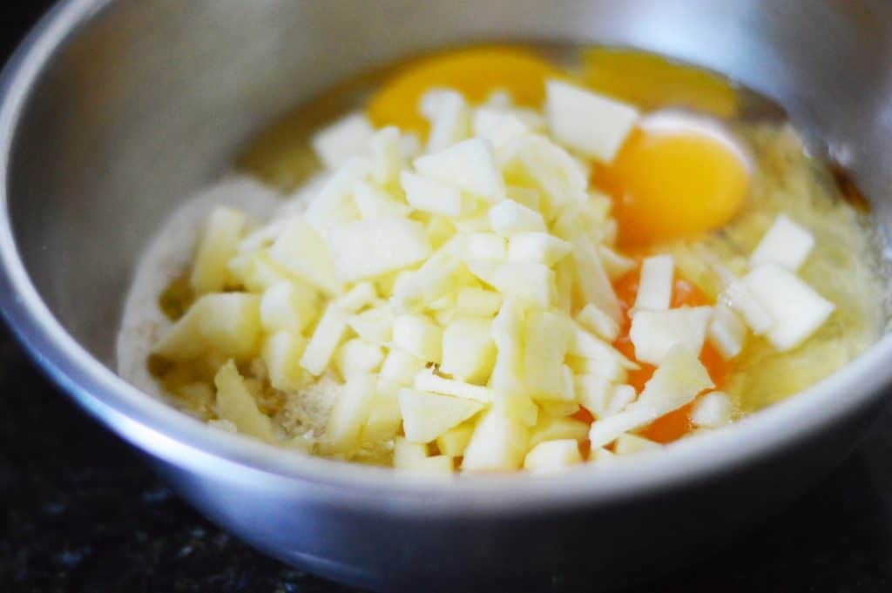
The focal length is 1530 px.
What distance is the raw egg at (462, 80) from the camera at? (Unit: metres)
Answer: Around 0.388 metres.
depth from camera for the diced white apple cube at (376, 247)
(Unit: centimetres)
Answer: Looks like 31.2 centimetres.
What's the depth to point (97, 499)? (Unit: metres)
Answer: It's about 0.321 metres away.
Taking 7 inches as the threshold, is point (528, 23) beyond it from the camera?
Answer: yes
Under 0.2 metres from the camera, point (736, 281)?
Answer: no
